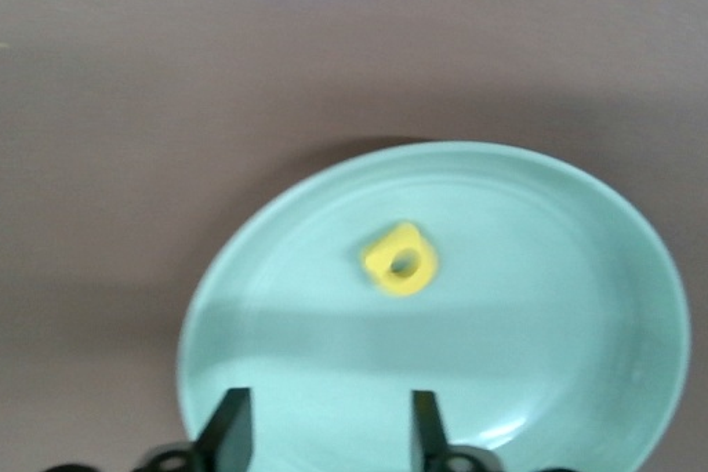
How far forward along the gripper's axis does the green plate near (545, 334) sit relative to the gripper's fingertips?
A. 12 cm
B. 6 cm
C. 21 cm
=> B. 6 cm
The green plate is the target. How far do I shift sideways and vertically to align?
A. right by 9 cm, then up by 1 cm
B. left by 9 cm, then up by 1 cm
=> A. right by 9 cm, then up by 1 cm
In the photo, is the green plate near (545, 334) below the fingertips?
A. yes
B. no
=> B. no
